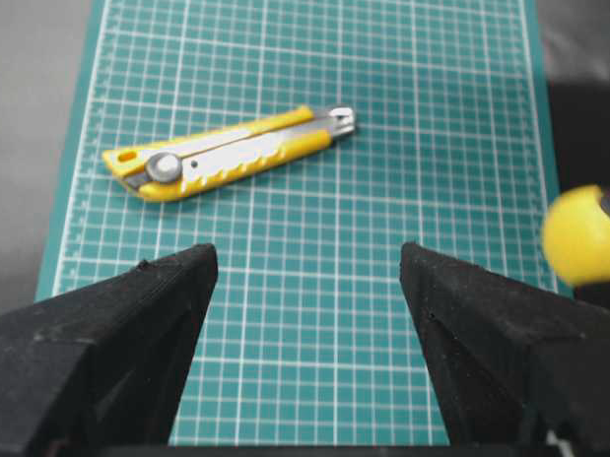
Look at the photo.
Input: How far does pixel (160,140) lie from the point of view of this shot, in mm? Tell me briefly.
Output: In camera coordinates, pixel (160,140) has a depth of 364mm.
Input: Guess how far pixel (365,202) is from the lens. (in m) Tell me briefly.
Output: From where the picture was taken, pixel (365,202) is about 0.366m away.
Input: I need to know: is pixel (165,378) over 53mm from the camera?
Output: yes
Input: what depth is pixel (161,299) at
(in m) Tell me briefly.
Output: From the lens, pixel (161,299) is about 0.112m away.
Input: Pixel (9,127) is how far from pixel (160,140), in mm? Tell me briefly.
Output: Pixel (160,140) and pixel (9,127) are 82mm apart.
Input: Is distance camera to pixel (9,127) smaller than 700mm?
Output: yes
